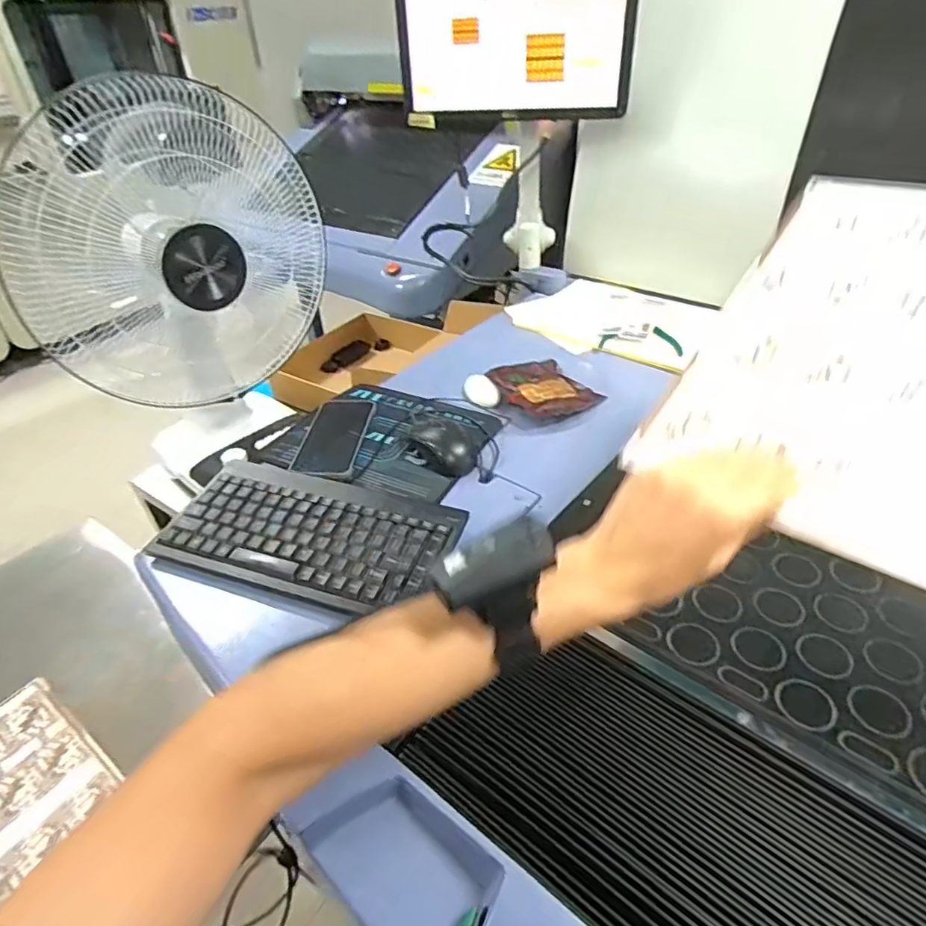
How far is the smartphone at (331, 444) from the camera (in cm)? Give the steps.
Edges: (346, 399), (318, 477)
True size across the line of sight: about 10.5 cm
Apparent size = sqrt((346 - 318)^2 + (477 - 399)^2) = 83 px
Focal length: about 580 px
Depth = focal length * true size / apparent size = 580 * 10.5 / 83 = 73.4 cm
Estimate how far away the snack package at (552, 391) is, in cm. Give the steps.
Edges: (485, 374), (605, 399)
True size across the line of sight: about 18.0 cm
Apparent size = sqrt((605 - 485)^2 + (399 - 374)^2) = 123 px
Depth = focal length * true size / apparent size = 580 * 18.0 / 123 = 84.9 cm
